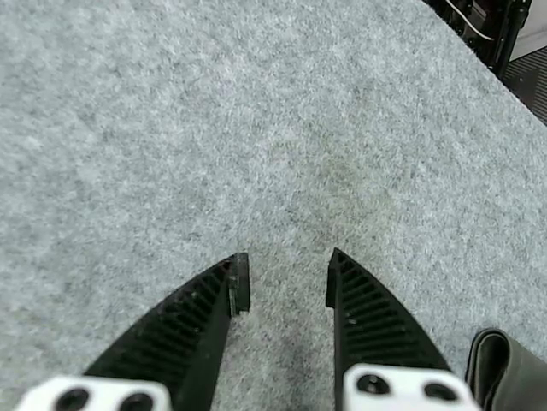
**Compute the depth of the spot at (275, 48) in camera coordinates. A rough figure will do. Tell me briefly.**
The spot at (275, 48) is at a depth of 0.17 m.

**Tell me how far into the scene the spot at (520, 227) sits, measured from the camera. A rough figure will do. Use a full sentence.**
Judging by eye, the spot at (520, 227) is 0.20 m from the camera.

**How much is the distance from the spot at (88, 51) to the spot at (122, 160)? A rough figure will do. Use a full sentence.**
The real-world distance between the spot at (88, 51) and the spot at (122, 160) is approximately 0.04 m.

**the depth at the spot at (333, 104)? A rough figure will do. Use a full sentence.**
From the lens, the spot at (333, 104) is about 0.18 m away.

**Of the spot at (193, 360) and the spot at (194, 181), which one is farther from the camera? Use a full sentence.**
Comparing the spot at (193, 360) and the spot at (194, 181), the more distant object is the spot at (194, 181).

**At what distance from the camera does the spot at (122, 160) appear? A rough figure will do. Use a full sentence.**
The range from the camera to the spot at (122, 160) is 0.14 m.

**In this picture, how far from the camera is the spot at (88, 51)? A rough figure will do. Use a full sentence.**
The range from the camera to the spot at (88, 51) is 0.14 m.

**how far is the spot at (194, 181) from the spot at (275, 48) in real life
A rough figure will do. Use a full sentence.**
Measured in 3D, the distance from the spot at (275, 48) to the spot at (194, 181) is 0.07 m.

